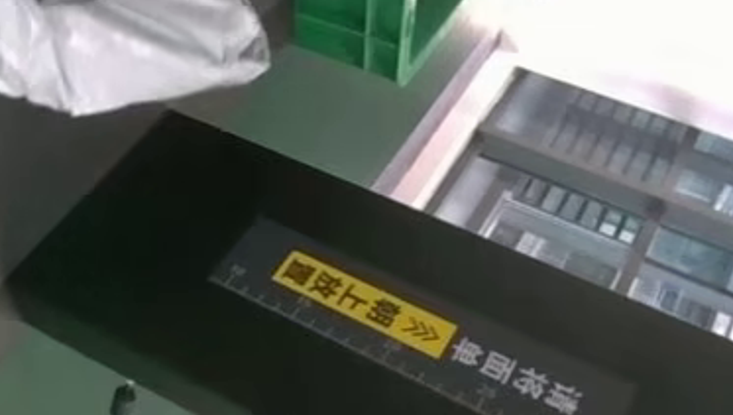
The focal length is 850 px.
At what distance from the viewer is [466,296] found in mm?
383

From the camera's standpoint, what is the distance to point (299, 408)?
0.34 meters

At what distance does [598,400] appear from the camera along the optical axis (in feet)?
1.14

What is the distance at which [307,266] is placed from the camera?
1.291 ft

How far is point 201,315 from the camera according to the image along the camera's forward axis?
373mm

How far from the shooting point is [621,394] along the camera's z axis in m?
0.35

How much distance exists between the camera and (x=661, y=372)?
35.7 cm

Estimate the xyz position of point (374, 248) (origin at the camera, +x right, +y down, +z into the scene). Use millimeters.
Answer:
(3, 20, 401)

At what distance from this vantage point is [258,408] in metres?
0.34

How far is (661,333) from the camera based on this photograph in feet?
1.21

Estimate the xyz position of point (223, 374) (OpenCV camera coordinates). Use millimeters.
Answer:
(-62, 72, 354)

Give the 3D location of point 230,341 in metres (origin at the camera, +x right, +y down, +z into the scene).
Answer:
(-0.060, 0.059, 0.365)
